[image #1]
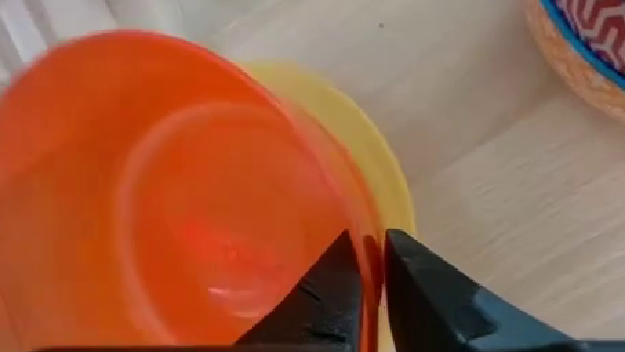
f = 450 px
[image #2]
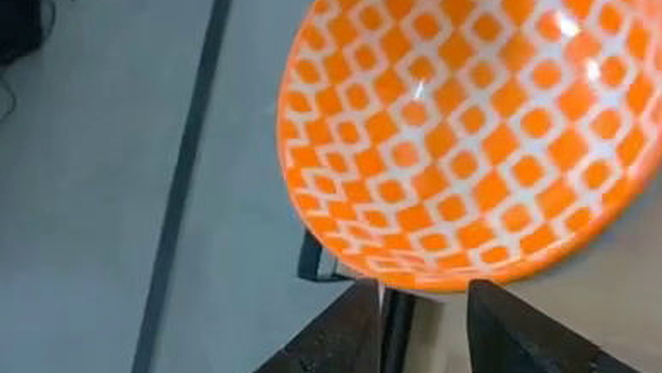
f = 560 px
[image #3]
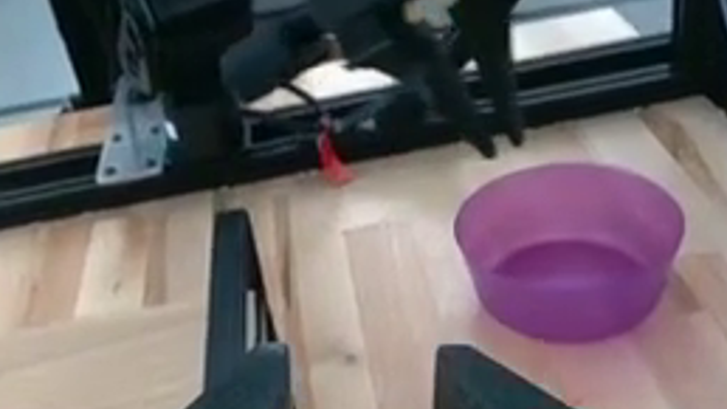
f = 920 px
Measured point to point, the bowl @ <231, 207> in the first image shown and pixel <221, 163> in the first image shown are 1.4 cm apart.
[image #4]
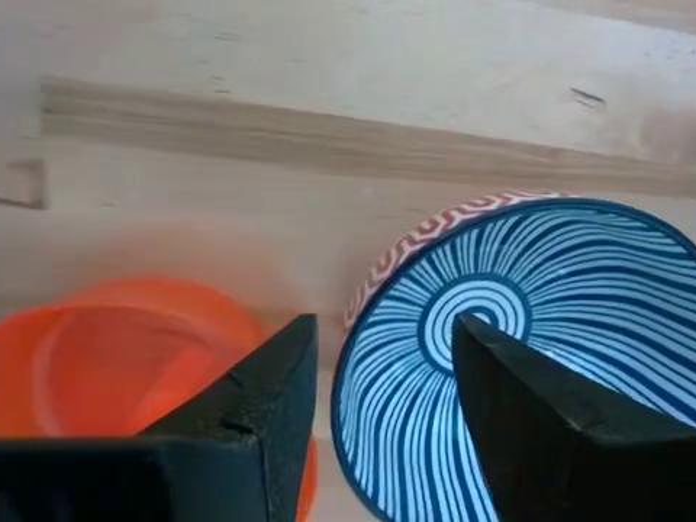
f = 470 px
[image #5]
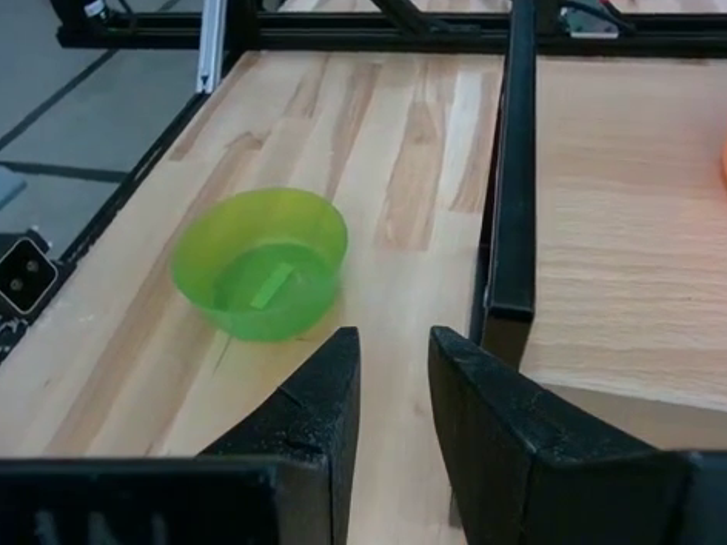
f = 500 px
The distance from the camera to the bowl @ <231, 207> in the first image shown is 14.0 cm.
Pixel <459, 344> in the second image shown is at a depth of 40.3 cm.
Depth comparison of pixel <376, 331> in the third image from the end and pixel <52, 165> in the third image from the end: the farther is pixel <52, 165> in the third image from the end.
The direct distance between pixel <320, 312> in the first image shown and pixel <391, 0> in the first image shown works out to 15.9 cm.
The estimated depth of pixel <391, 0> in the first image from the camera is 18.9 cm.
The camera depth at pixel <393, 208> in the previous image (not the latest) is 17.7 cm.
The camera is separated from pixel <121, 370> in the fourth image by 18.4 cm.
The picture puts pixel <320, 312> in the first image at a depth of 6.6 cm.
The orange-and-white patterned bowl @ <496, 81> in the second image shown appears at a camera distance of 17.9 cm.
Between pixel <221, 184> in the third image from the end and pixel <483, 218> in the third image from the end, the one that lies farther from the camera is pixel <221, 184> in the third image from the end.
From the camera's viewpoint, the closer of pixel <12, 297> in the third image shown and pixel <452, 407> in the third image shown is pixel <452, 407> in the third image shown.
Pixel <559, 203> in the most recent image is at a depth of 19.2 cm.
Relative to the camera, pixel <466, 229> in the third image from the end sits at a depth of 53.4 cm.
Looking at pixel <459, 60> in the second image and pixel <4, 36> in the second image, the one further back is pixel <4, 36> in the second image.
